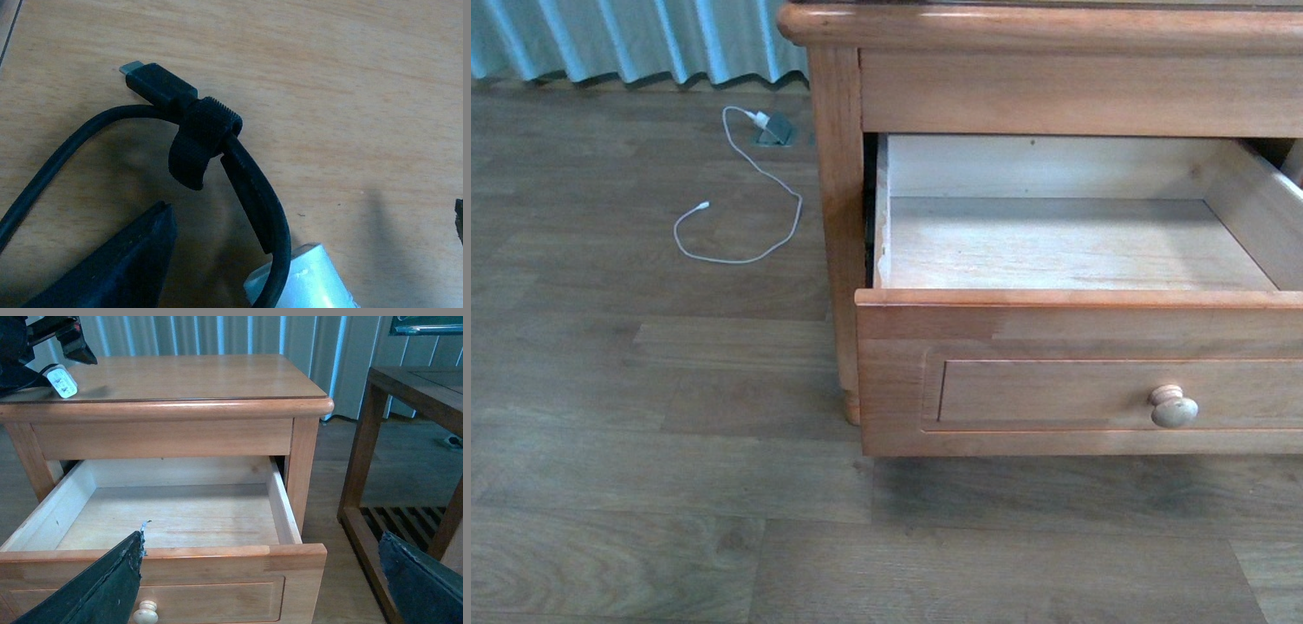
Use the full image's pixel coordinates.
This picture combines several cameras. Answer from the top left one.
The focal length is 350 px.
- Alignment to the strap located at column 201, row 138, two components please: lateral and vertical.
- Left 3 cm; up 2 cm
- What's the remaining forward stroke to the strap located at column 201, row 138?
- 1 cm
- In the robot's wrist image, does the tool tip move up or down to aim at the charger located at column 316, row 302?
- Down
